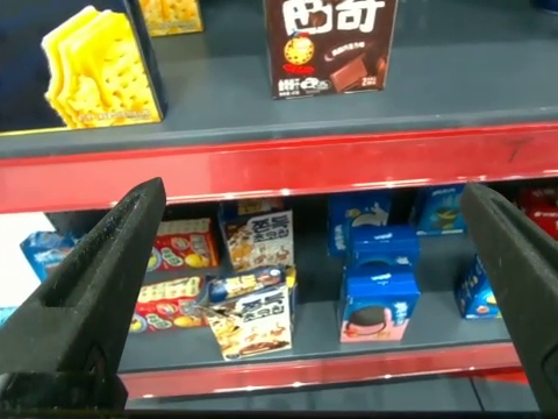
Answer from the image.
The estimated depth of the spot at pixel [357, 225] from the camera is 641 mm.
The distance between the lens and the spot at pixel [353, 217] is 641 mm.
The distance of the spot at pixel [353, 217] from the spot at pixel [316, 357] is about 230 mm.
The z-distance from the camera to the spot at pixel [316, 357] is 582 mm.
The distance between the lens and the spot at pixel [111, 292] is 88 mm.
